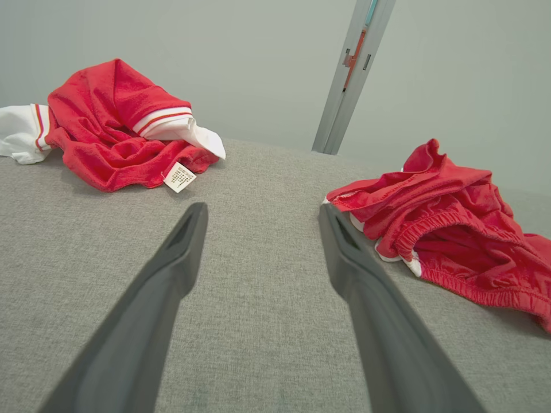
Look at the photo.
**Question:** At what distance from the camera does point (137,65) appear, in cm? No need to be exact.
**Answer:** 64 centimeters

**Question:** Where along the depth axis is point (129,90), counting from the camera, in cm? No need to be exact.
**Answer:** 30 centimeters

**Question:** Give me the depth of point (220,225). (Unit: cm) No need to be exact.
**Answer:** 26 centimeters

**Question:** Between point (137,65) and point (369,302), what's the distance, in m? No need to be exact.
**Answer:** 0.76 meters

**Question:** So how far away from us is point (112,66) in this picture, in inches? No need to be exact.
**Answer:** 12 inches

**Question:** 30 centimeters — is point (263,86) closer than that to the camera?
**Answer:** No

